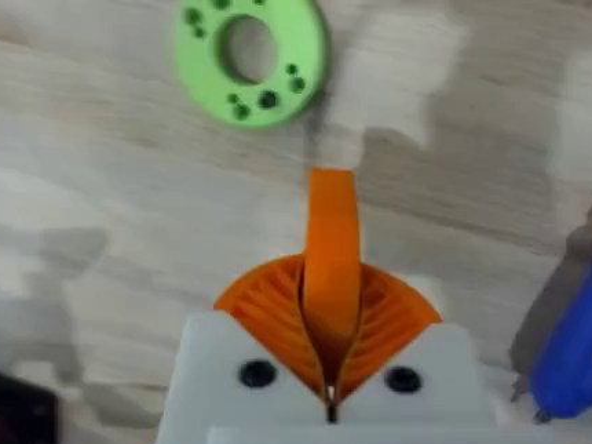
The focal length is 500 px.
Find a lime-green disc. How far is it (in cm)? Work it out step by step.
Location: (247, 104)
Edges: (176, 64), (325, 64)
Span in the image = 325 - 176 = 149 px
Real span ≈ 8.8 cm
Distance from the camera = focal length * real span / span in the image = 500 * 8.8 / 149 = 29.5 cm
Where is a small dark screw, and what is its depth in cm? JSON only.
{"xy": [402, 378], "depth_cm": 13.8}
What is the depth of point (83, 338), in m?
0.418
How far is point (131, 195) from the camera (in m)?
0.358
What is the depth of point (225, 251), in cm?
36.1
